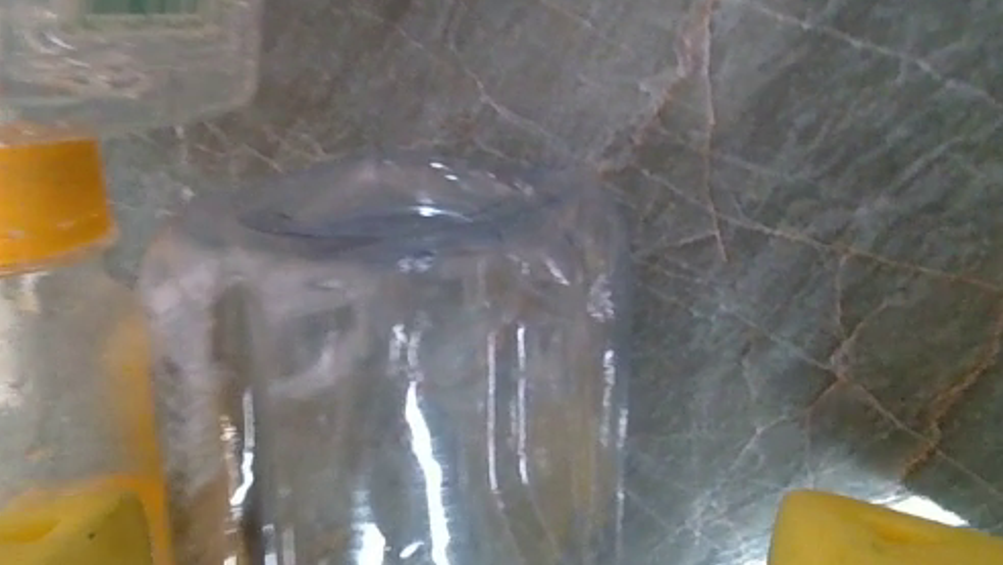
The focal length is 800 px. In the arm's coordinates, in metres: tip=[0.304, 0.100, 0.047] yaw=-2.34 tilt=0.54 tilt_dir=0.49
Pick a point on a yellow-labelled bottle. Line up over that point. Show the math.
Yellow-labelled bottle: at (3, 396)
Going straight down, the gripper lands at: (564, 408)
Offset right in the picture ≈ -0.071 m
Offset up in the picture ≈ 0.003 m
Picture right, in the arm's axes = (cos(yaw), sin(yaw)) = (cos(-2.34), sin(-2.34)) = (-0.696, -0.718)
Picture up, in the arm's axes = (-sin(yaw), cos(yaw)) = (0.718, -0.696)
Move = offset right × picture right + offset up × picture up = -0.071 × (-0.696, -0.718) + 0.003 × (0.718, -0.696) = (0.052, 0.049) m
Goal = tip + move = (0.304, 0.100) + (0.052, 0.049) = (0.356, 0.149) m
Length of the move = √(0.052² + 0.049²) = 0.071 m
Lined up before moving (within 0.02 m)? 0.071 ≥ 0.02, so no
